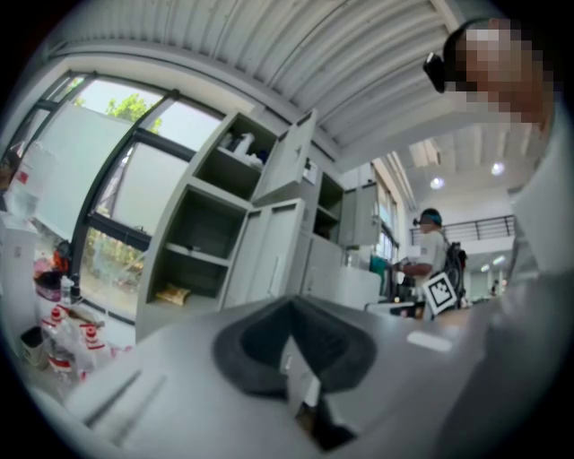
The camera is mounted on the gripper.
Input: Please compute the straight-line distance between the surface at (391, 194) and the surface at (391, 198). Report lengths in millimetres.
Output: A string stretched from the surface at (391, 194) to the surface at (391, 198) would measure 242 mm.
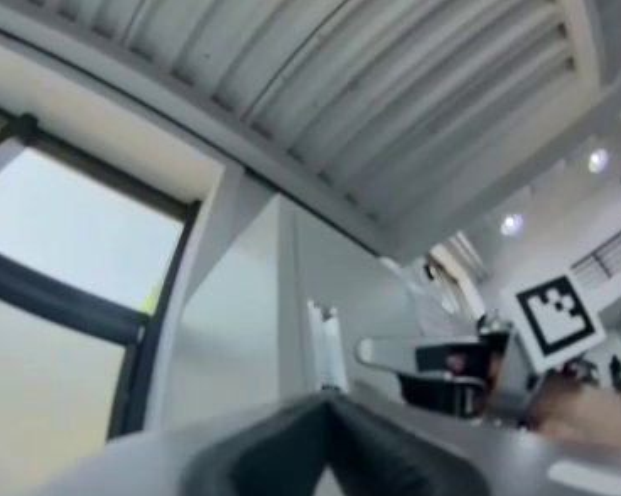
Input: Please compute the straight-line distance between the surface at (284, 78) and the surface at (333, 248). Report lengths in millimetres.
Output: A string stretched from the surface at (284, 78) to the surface at (333, 248) would measure 1123 mm.
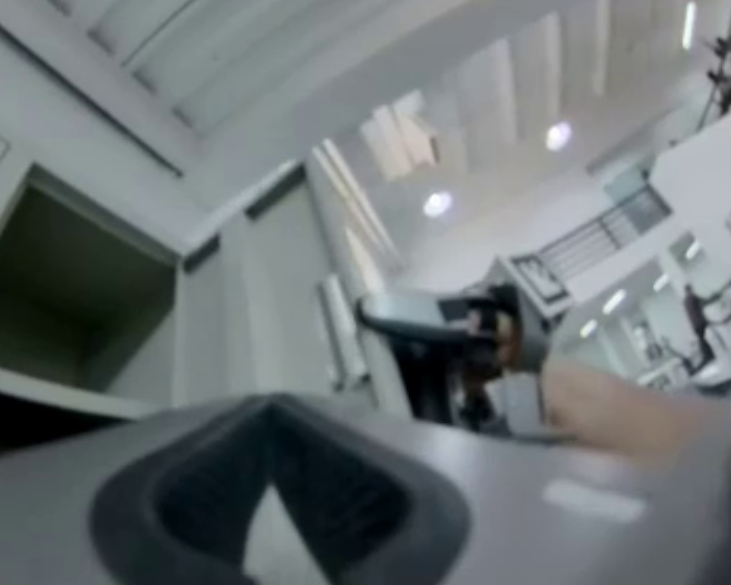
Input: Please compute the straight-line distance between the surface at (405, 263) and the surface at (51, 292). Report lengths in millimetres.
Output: A string stretched from the surface at (405, 263) to the surface at (51, 292) would measure 6881 mm.
